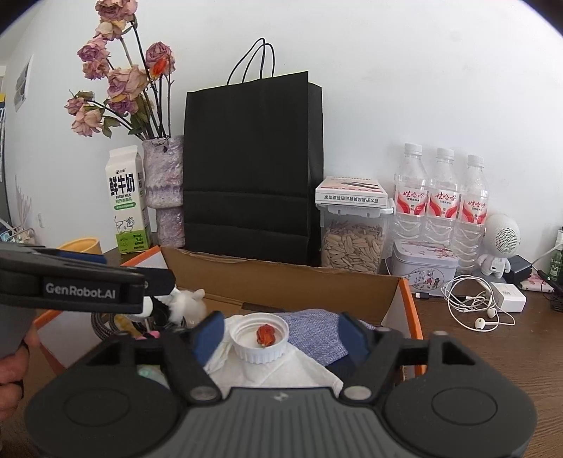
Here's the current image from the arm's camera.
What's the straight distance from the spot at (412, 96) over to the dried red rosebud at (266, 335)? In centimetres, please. Around 46.5 centimetres, point to point.
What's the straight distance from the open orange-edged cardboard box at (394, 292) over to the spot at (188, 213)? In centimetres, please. Around 39.8 centimetres, point to point.
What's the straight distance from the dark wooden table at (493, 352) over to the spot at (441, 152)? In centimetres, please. Around 33.1 centimetres, point to point.
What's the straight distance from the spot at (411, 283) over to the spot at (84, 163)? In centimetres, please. Around 106.6 centimetres, point to point.
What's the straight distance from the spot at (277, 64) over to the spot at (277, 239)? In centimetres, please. Around 35.5 centimetres, point to point.
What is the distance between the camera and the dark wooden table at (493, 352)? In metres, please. Close to 0.223 metres.
